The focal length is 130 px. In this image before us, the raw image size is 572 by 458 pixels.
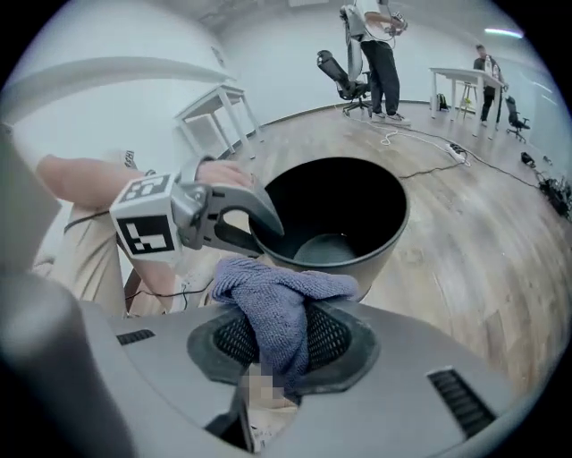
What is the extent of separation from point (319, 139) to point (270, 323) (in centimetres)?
141.3

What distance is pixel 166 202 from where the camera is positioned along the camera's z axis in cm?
10.0

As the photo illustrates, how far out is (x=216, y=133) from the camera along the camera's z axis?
1.67 metres

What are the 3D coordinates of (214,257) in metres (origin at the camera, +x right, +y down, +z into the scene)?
(-0.267, 0.115, 0.475)

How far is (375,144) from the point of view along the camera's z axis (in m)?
0.75

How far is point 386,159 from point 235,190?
0.84m

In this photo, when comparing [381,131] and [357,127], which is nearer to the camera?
[381,131]

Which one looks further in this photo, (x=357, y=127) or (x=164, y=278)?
(x=357, y=127)

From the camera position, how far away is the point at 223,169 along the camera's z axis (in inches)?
6.28

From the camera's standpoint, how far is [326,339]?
0.06 metres

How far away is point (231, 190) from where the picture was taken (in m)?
0.14

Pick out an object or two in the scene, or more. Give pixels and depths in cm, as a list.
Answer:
- bunched blue cloth [277, 303]: 7.3 cm

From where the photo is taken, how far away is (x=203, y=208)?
13.6 cm

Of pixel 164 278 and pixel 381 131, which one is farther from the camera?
pixel 381 131

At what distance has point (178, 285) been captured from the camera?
12.41 inches

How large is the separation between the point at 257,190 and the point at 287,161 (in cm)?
92.1

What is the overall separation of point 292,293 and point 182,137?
1832 mm

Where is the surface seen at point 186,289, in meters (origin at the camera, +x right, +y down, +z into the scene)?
(-0.289, 0.184, 0.327)
